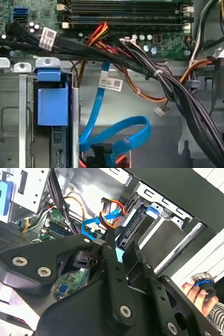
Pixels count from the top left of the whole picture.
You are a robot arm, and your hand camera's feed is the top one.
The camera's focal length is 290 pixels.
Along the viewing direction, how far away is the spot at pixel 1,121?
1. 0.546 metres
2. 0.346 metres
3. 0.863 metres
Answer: 2
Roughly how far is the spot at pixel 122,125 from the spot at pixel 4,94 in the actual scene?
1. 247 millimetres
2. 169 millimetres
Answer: 2
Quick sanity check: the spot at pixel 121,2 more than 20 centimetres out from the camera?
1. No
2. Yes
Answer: 2
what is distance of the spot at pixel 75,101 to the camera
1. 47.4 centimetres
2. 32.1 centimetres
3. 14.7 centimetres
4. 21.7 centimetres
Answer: 4
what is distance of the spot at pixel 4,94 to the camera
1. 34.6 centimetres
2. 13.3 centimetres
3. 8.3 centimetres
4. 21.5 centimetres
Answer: 1
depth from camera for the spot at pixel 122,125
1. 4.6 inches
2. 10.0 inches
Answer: 2
